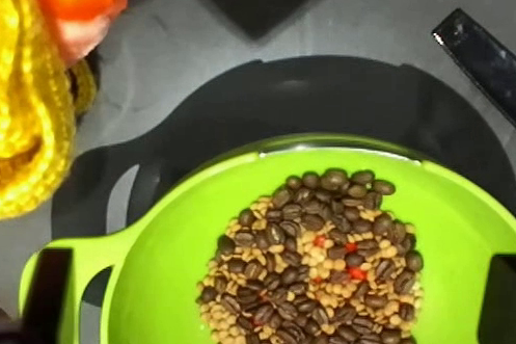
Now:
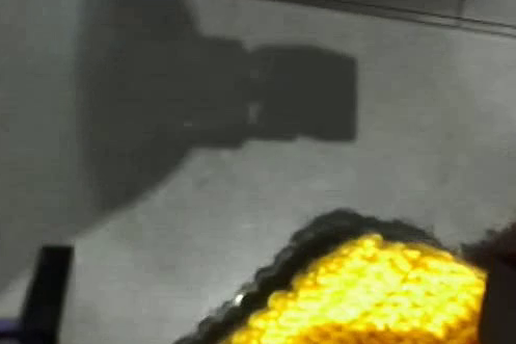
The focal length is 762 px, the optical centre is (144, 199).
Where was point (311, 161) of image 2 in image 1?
out of view
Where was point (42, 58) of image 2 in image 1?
out of view
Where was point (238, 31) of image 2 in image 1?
out of view
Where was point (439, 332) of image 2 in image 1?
out of view
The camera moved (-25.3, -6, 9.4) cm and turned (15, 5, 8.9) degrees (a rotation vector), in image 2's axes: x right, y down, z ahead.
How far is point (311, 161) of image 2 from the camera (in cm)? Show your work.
In image 1: out of view, so can't triangulate
Depth by eye ~ 28.8 cm
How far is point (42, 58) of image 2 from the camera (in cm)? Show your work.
In image 1: out of view, so can't triangulate
Depth by eye ~ 28.9 cm
